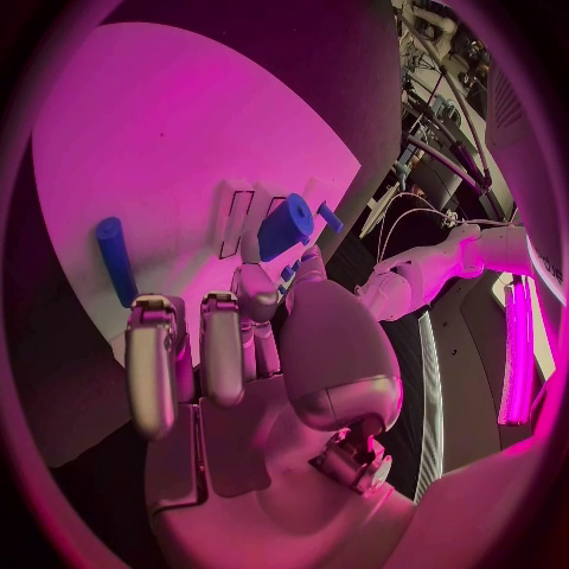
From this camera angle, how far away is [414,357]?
1.569 m

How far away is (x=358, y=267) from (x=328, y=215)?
1.877 metres

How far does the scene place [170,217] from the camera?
85 millimetres

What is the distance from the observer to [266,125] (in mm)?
91

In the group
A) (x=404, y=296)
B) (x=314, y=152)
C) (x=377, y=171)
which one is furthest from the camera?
(x=377, y=171)

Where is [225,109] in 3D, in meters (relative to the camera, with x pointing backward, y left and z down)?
(-0.067, 0.031, -0.078)

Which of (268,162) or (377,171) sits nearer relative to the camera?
(268,162)

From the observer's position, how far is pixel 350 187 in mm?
304

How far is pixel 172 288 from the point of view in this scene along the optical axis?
0.411 feet

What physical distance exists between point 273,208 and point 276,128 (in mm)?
52

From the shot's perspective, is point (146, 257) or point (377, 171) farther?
point (377, 171)

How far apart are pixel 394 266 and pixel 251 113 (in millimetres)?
354

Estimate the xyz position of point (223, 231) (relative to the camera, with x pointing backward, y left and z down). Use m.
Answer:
(-0.119, 0.045, -0.032)

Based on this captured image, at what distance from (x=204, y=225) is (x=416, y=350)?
2.632 meters

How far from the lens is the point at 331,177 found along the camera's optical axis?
0.676 ft

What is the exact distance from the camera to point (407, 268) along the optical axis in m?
0.290

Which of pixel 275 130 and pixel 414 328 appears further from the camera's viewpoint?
pixel 414 328

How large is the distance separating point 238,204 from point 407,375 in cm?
205.9

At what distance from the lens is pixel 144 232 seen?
76mm

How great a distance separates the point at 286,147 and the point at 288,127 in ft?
0.049

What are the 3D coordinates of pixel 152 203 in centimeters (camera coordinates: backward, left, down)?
(-7.0, 7.4, -3.7)

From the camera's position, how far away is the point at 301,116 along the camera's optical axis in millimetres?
105

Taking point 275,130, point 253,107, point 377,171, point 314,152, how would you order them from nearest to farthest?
point 253,107, point 275,130, point 314,152, point 377,171
